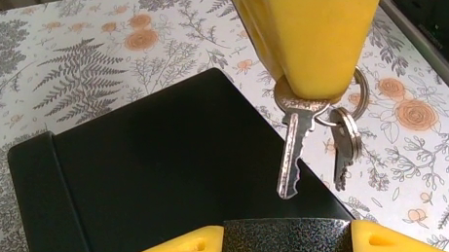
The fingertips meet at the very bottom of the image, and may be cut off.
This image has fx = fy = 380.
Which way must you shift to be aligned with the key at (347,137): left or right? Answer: right
